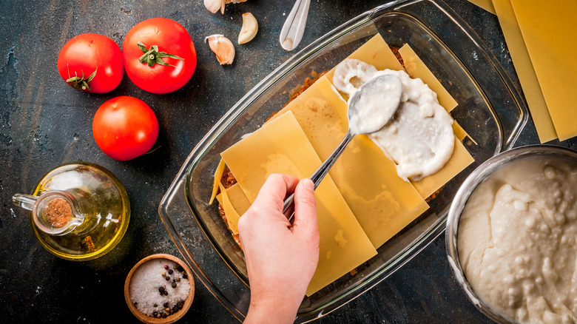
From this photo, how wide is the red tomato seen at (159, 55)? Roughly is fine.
7 cm
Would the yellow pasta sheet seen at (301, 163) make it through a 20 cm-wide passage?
yes
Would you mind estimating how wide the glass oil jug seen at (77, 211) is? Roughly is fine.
10 cm
